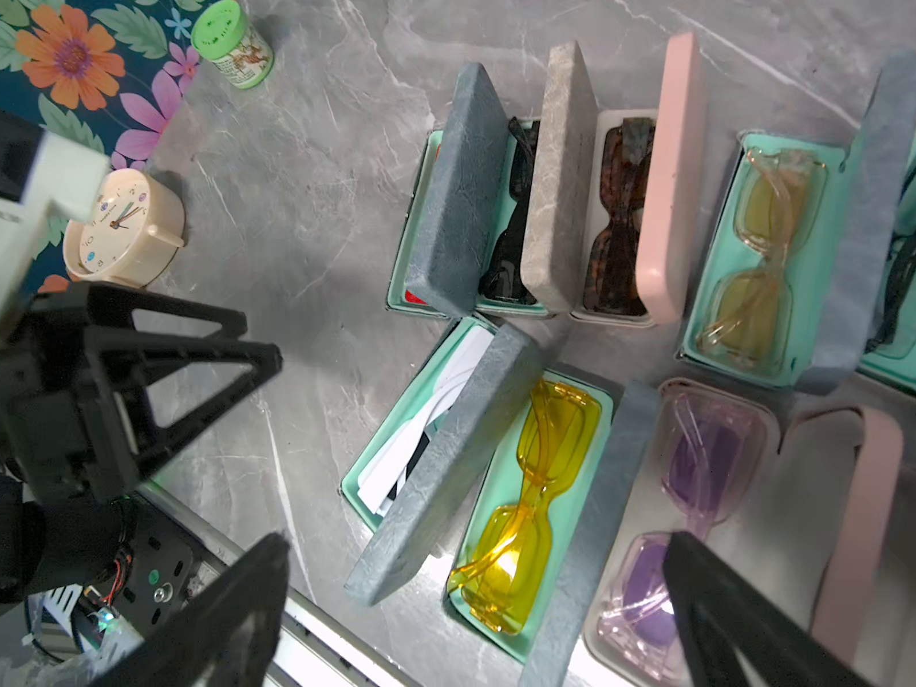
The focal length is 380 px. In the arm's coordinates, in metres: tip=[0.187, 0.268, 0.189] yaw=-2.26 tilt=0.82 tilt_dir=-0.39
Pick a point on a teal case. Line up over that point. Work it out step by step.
Teal case: at (913, 356)
Where the gripper would land: (539, 504)
Offset right in the picture ≈ 0.209 m
Offset up in the picture ≈ 0.076 m
Picture right, in the arm's axes = (cos(yaw), sin(yaw)) = (cos(-2.26), sin(-2.26)) = (-0.636, -0.772)
Picture up, in the arm's axes = (-sin(yaw), cos(yaw)) = (0.772, -0.636)
Move = offset right * picture right + offset up * picture up = 0.209 * (-0.636, -0.772) + 0.076 * (0.772, -0.636) = (-0.074, -0.210) m
Goal = tip + move = (0.187, 0.268) + (-0.074, -0.210) = (0.113, 0.058) m
Distance to move = sqrt((-0.074)^2 + (-0.210)^2) = 0.223 m
Lined up before the move (within 0.02 m)? 0.223 >= 0.02, so no
